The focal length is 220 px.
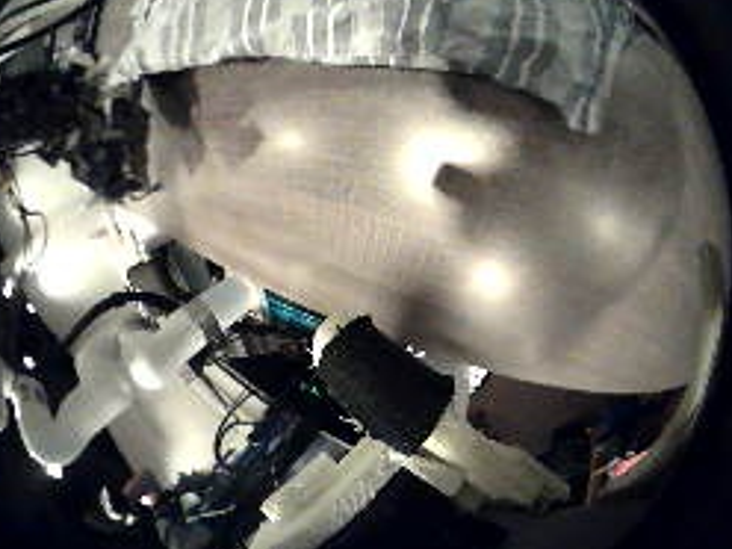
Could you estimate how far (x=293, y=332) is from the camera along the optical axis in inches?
20.23

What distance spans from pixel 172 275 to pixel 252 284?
4.926 feet

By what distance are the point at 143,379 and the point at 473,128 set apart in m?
0.526

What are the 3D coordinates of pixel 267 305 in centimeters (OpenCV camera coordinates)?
(-23.3, 7.8, 49.8)

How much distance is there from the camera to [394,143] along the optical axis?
5.80 inches

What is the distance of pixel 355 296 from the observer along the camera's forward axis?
24.3 cm

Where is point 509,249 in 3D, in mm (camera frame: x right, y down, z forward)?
(109, -17, 156)

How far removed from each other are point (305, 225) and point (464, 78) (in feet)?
0.612

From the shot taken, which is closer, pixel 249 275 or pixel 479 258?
pixel 479 258

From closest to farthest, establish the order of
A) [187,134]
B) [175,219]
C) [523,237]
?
[523,237]
[187,134]
[175,219]

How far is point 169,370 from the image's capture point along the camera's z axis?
0.279 metres

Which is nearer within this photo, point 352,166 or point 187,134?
point 352,166

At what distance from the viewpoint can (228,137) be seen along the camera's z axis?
19.2cm

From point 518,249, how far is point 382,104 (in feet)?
0.471

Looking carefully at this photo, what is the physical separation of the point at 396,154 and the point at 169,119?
14.10 inches

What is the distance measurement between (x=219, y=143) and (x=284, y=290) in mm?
211

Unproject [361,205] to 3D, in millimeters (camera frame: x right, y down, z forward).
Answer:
(-3, -58, 184)

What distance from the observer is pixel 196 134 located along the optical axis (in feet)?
0.675

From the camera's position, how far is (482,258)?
168 mm

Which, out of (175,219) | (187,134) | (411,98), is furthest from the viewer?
(175,219)

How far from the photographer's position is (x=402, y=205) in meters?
0.171

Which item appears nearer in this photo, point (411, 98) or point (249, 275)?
point (411, 98)

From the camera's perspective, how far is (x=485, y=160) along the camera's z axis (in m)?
0.132
